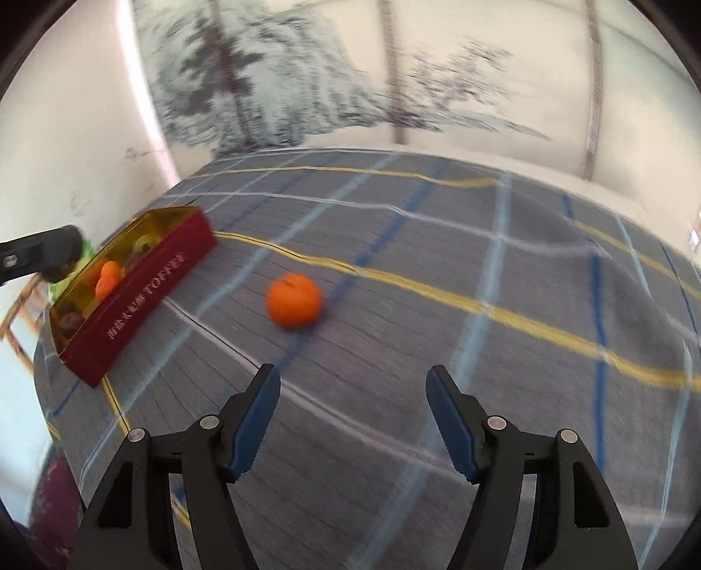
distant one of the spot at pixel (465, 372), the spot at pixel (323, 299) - the spot at pixel (323, 299)
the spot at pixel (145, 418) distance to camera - 140 millimetres
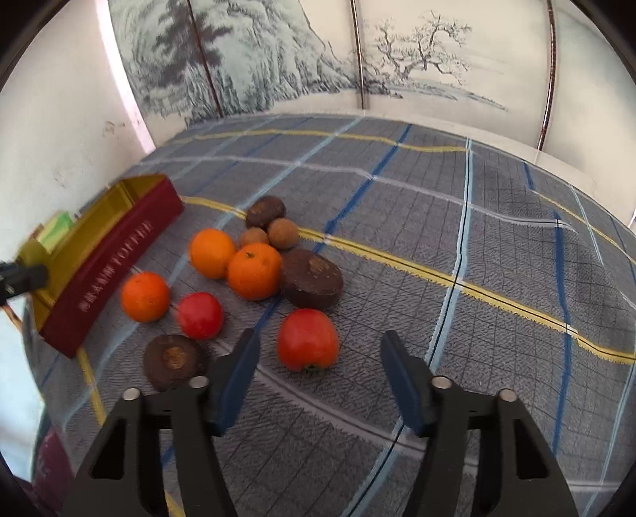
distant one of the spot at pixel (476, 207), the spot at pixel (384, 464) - the spot at pixel (476, 207)
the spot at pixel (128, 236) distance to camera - 194 millimetres
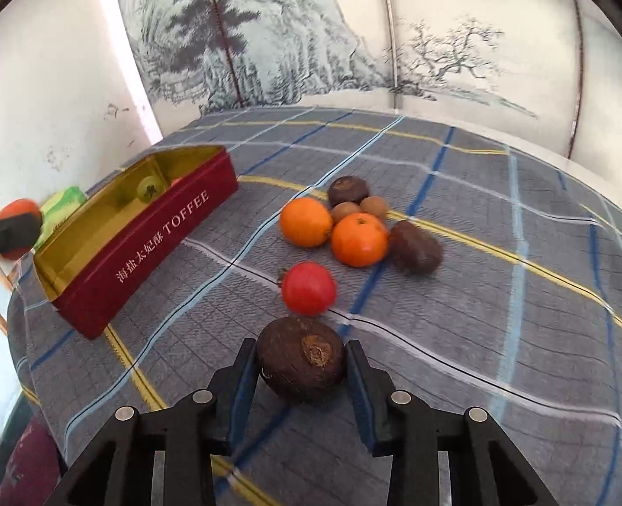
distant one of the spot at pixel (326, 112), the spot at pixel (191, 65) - the spot at pixel (191, 65)
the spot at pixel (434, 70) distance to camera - 494 millimetres
